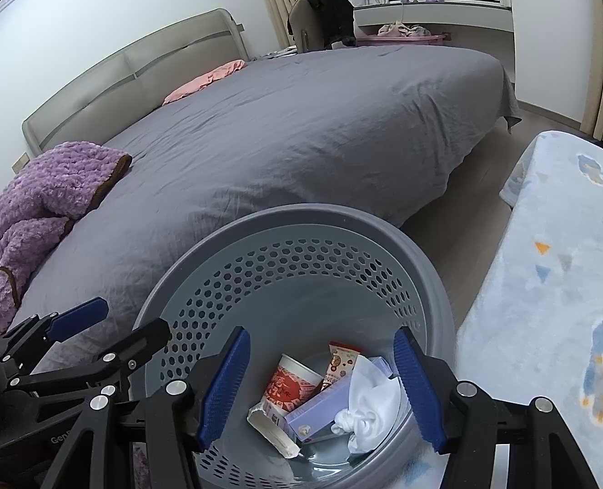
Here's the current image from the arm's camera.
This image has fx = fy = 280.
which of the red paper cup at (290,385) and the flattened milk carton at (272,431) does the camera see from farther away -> The red paper cup is farther.
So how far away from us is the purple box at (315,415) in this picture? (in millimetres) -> That's 299 millimetres.
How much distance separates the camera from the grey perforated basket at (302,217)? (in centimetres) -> I'd say 27.3 centimetres.
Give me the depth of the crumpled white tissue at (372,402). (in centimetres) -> I'd say 28.7 centimetres.
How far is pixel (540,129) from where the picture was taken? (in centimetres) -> Around 112.9 centimetres.
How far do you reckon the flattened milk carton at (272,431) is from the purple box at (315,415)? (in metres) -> roughly 0.060 metres
